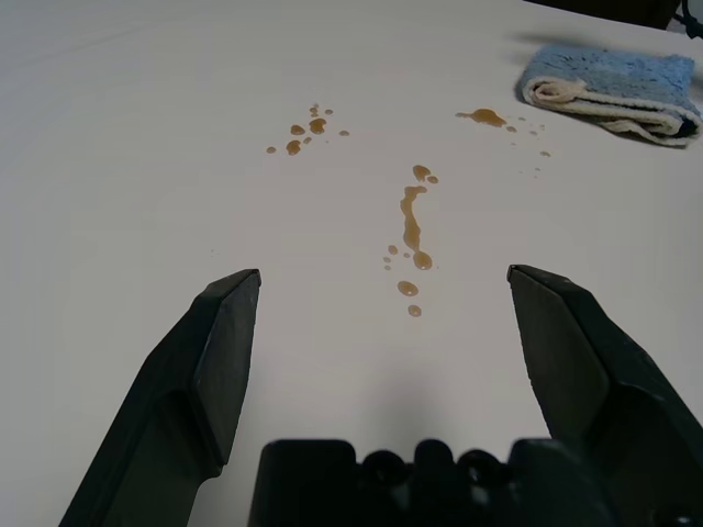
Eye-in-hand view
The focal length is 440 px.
### Given pixel x=453, y=397 and pixel x=87, y=248, return the one closer to the camera.
Pixel x=453, y=397.

### Pixel x=528, y=430 is how far from the camera? (in meters)
0.184 m.

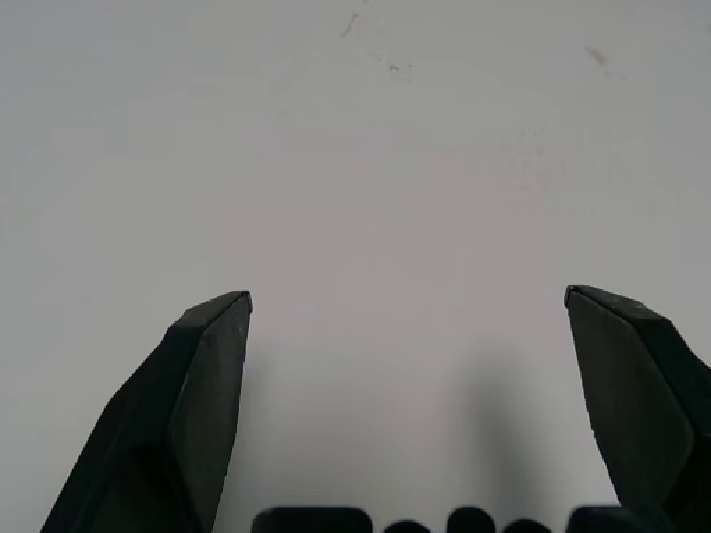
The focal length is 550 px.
### Given pixel x=146, y=63 and pixel x=100, y=464, return the one closer to the camera.
Pixel x=100, y=464.

### Pixel x=213, y=270 is how far from the camera? (in meters)
0.203 m.

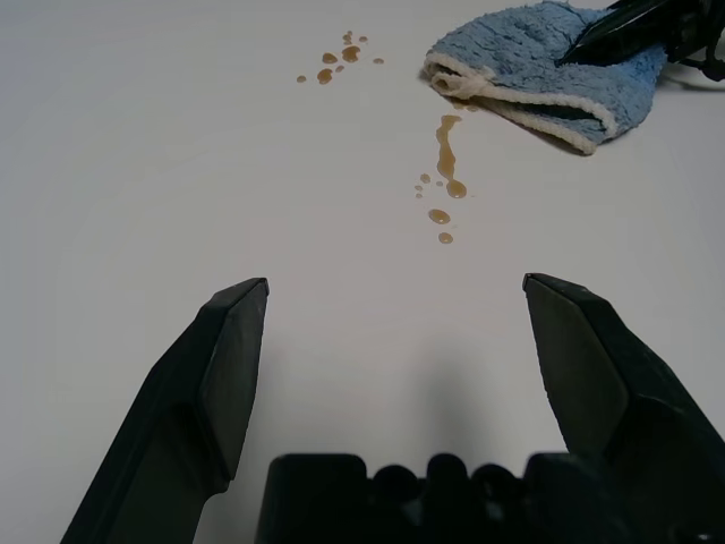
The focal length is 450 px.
### Given pixel x=168, y=393 and pixel x=361, y=444, return the one closer to the camera.
Pixel x=168, y=393.

### Pixel x=680, y=121 is how far from the camera? (in meters)
0.312 m.

